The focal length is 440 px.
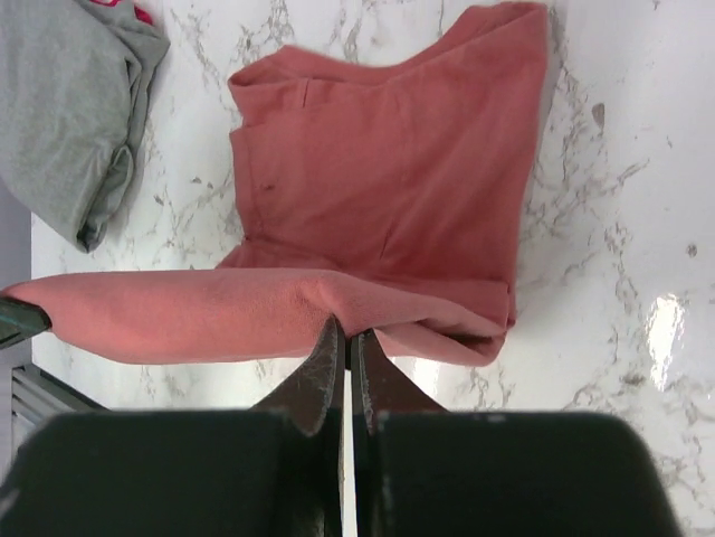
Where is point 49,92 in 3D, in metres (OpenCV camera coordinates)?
(-0.339, -0.196, 0.479)

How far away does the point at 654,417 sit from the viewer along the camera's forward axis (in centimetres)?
26.1

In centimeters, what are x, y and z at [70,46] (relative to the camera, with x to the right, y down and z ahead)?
(-29.6, -23.2, 45.0)

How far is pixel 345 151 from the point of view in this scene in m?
0.342

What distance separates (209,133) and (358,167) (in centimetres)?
18.1

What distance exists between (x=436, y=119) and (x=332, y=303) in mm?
205

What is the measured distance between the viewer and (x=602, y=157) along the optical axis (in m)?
0.263

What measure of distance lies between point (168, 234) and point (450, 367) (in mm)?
331

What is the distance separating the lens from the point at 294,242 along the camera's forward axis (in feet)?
1.227

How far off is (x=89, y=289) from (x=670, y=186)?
0.319 meters

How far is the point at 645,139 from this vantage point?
0.251 meters

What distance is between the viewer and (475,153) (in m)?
0.290

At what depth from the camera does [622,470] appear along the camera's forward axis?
31mm

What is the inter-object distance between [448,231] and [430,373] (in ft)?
0.359

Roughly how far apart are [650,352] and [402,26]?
0.906 ft

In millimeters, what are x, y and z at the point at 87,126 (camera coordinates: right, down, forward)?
(-286, -152, 461)

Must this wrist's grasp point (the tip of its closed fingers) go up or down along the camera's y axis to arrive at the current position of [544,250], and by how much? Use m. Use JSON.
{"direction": "up", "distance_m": 0.033}

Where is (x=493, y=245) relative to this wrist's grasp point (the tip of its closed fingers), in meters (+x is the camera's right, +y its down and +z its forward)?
(0.094, -0.037, 0.143)

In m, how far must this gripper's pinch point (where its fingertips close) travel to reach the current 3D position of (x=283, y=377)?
0.279

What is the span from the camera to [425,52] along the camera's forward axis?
0.999ft

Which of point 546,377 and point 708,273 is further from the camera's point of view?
point 546,377

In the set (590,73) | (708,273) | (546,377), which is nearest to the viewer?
(708,273)

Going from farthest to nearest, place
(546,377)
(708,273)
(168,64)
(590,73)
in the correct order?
(168,64)
(546,377)
(590,73)
(708,273)

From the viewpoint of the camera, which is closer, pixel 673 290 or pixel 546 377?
pixel 673 290

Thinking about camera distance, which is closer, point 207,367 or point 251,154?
point 251,154

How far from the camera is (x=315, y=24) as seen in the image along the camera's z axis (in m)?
0.356

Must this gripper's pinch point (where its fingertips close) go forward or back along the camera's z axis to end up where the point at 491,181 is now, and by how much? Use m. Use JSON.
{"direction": "forward", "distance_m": 0.138}
